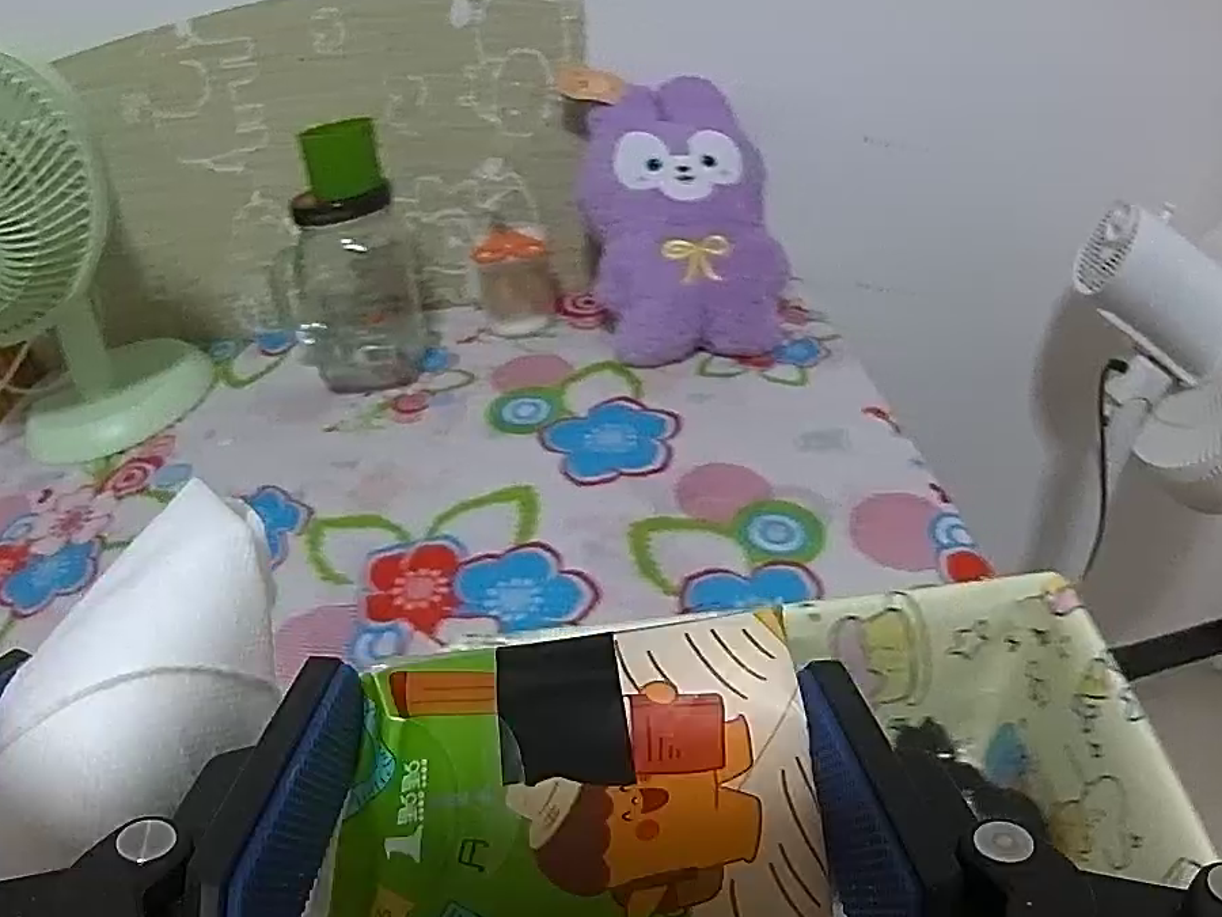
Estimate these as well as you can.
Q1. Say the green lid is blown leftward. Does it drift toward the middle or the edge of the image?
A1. the edge

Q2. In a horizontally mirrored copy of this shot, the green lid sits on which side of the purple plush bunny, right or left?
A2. right

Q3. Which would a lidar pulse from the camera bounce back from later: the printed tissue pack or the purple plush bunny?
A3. the purple plush bunny

